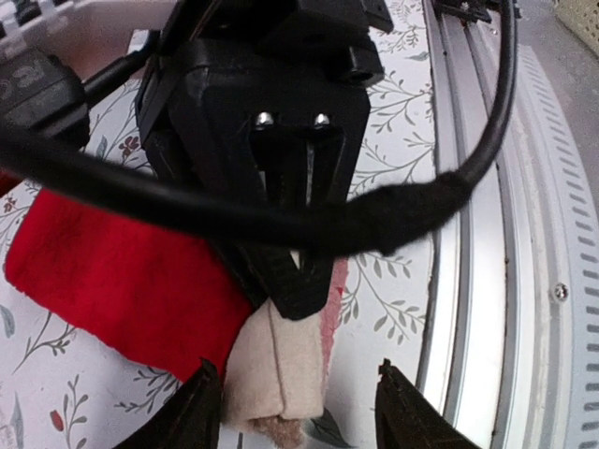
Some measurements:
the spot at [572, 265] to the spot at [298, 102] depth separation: 1.9 in.
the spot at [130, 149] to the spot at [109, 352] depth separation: 2.2 in.
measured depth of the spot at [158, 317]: 5.0 in.
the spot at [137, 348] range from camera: 4.7 in.
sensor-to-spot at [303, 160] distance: 4.5 in.
